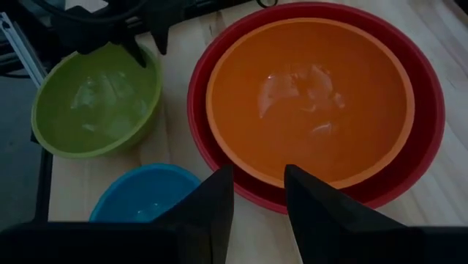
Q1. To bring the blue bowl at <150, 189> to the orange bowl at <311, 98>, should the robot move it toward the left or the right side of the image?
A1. right

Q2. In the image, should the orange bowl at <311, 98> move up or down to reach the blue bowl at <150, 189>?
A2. down

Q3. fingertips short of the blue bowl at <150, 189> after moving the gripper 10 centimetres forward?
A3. Yes.

